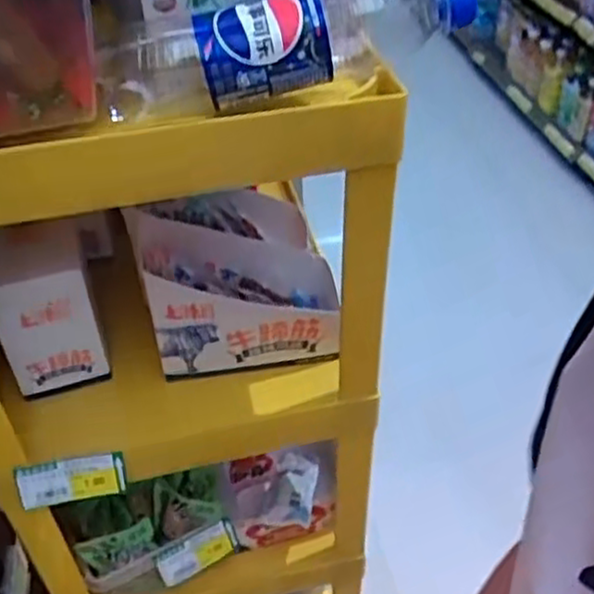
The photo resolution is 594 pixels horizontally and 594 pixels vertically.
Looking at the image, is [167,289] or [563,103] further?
[563,103]

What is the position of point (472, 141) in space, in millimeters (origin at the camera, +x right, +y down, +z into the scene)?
(132, -118, 552)

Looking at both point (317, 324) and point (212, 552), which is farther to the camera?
point (212, 552)

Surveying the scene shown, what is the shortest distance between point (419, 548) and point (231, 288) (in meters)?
0.312

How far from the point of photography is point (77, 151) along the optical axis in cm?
41.8

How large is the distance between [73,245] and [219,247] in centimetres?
14.5

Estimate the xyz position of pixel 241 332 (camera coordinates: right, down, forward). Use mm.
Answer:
(-50, 32, 664)

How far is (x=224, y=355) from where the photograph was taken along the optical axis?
684mm

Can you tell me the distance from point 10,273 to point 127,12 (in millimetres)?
241

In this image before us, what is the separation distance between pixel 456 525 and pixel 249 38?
1.637 ft

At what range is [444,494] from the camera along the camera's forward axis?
70.6 centimetres

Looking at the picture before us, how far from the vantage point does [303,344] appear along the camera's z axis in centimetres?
69.2

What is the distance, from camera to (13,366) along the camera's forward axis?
65.2cm

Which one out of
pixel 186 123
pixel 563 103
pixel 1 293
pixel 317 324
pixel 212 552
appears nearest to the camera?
pixel 186 123

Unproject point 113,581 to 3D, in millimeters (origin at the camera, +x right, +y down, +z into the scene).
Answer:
(-191, 296, 760)

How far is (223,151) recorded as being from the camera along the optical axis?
43.8cm

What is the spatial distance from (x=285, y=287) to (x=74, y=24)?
0.341 meters

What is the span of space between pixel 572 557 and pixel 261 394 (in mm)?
391

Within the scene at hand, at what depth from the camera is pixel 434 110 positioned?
52.1 cm

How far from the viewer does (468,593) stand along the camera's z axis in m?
0.703

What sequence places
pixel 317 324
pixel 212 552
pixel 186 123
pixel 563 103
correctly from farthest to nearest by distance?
pixel 563 103
pixel 212 552
pixel 317 324
pixel 186 123

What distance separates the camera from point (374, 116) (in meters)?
0.455

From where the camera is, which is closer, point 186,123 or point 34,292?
point 186,123
